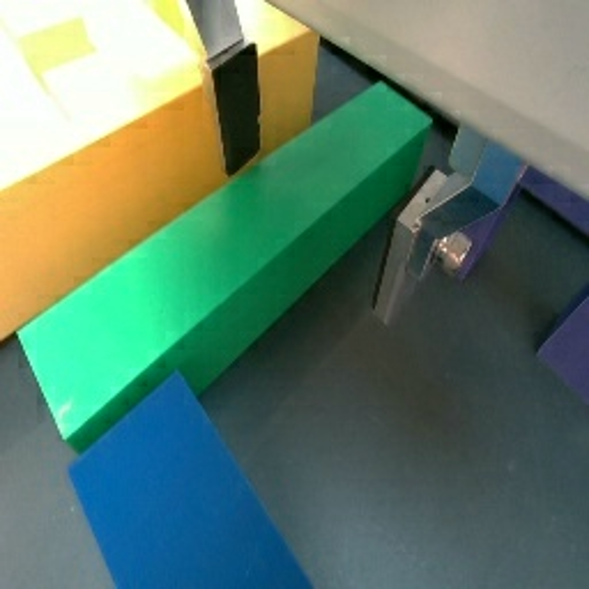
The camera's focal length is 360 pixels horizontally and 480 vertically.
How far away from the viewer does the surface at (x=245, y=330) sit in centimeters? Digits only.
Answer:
15.1
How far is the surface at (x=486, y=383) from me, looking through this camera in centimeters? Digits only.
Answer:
16.4
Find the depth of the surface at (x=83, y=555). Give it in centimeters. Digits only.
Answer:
12.2
